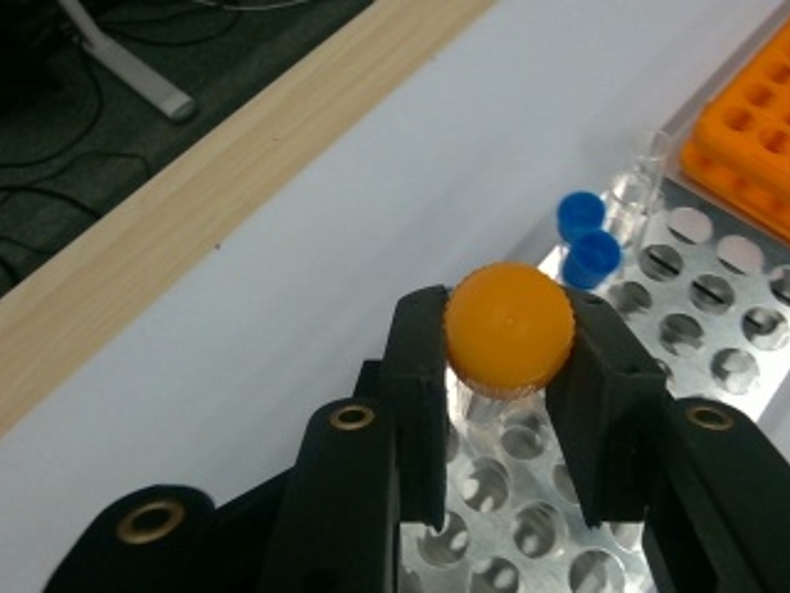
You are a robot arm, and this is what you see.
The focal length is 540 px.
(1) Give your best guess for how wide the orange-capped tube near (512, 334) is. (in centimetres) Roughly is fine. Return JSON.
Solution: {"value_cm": 2}
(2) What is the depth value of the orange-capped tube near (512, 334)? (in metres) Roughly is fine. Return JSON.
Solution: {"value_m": 0.09}
